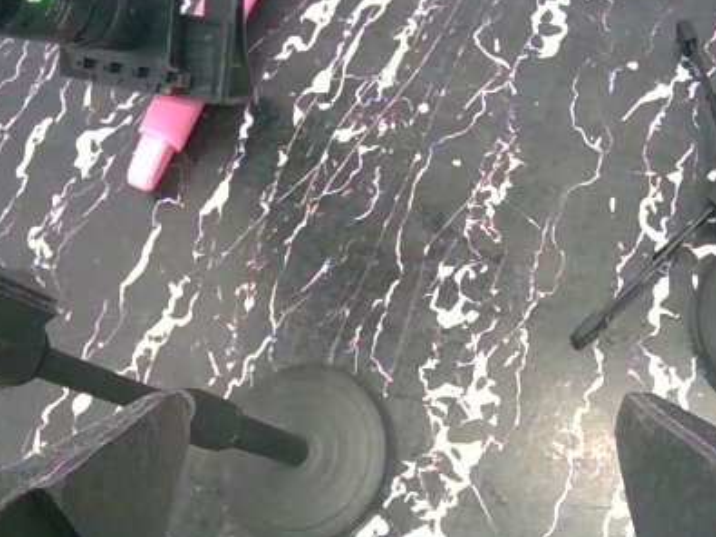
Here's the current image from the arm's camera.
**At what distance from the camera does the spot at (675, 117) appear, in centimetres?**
47.1 centimetres

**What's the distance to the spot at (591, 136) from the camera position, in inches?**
19.1 inches

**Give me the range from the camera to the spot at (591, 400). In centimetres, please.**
43.0 centimetres

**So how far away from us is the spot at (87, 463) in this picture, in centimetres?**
10.7 centimetres

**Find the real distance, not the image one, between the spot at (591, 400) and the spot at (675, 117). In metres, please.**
0.182 metres

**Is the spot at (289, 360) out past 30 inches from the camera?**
no

